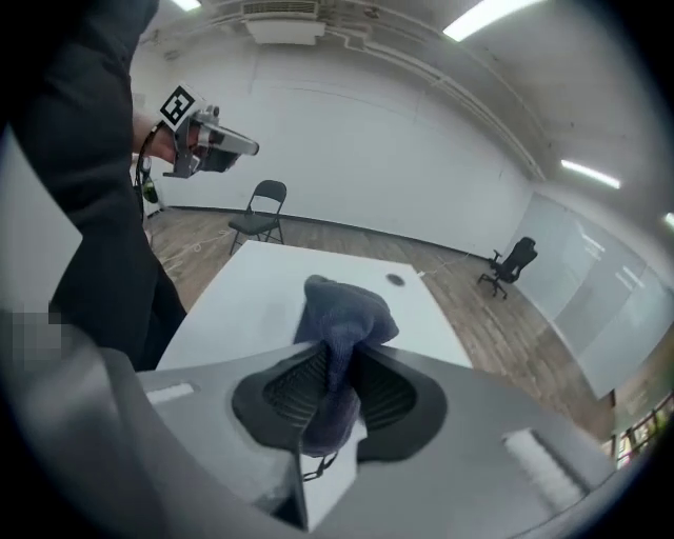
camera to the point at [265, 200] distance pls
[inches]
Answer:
93.9 in
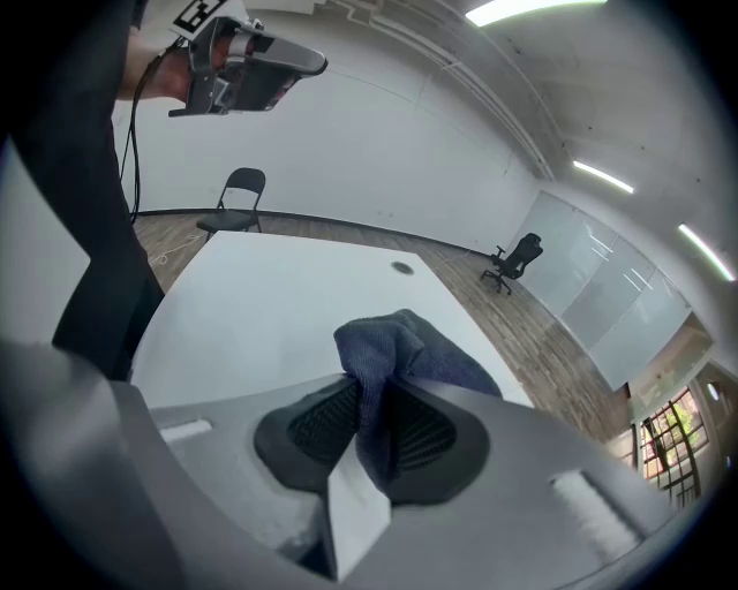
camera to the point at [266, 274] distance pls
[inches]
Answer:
10.7 in
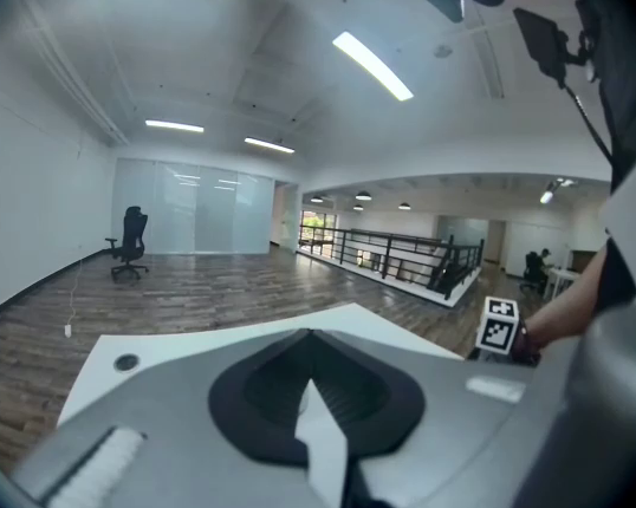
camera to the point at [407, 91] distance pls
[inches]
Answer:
55.8 in
